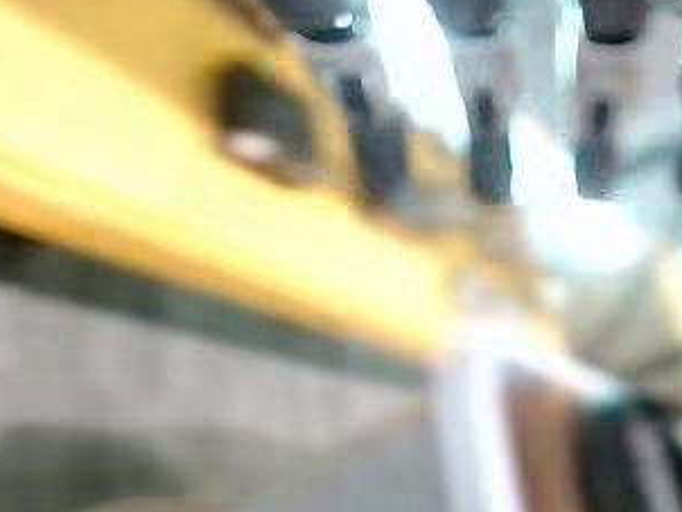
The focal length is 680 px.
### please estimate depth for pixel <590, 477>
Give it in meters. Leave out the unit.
0.330

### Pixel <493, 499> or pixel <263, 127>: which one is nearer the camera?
pixel <493, 499>

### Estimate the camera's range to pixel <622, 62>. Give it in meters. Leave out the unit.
0.118

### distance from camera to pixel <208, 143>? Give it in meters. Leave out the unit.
0.694

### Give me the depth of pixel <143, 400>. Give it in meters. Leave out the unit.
0.783

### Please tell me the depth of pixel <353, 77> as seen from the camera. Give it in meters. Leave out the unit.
0.138

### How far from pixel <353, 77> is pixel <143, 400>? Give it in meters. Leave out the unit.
0.702

